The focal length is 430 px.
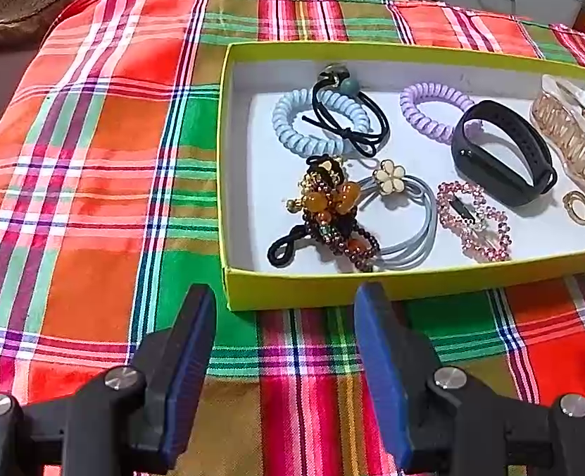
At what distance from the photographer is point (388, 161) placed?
8.11 inches

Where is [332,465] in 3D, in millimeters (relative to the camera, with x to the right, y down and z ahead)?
(15, 87, 149)

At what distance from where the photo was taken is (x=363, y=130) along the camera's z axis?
0.231 meters

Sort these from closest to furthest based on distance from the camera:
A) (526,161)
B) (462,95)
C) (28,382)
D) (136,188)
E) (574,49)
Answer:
(28,382) < (136,188) < (526,161) < (462,95) < (574,49)

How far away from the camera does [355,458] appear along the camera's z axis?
151mm

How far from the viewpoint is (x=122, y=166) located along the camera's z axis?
216 millimetres

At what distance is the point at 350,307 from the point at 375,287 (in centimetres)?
7.0

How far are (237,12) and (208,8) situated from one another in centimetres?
2.3

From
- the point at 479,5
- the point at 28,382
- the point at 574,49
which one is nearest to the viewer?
the point at 28,382

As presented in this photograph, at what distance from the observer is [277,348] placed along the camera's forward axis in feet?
0.568

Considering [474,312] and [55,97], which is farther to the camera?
[55,97]

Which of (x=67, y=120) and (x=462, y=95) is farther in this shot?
(x=462, y=95)

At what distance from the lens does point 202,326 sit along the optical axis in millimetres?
104

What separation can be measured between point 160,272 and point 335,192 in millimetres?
84

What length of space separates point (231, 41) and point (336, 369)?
229 millimetres

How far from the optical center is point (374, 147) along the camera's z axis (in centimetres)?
22.4

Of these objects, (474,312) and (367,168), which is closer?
(474,312)

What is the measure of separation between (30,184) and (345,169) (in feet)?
0.559

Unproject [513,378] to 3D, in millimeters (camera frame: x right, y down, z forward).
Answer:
(98, 65, 170)

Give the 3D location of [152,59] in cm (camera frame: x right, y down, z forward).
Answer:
(-9.2, -11.5, 25.6)

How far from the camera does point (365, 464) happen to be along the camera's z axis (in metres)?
0.151

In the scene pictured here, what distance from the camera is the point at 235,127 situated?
9.30 inches

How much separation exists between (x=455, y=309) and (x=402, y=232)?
46 millimetres
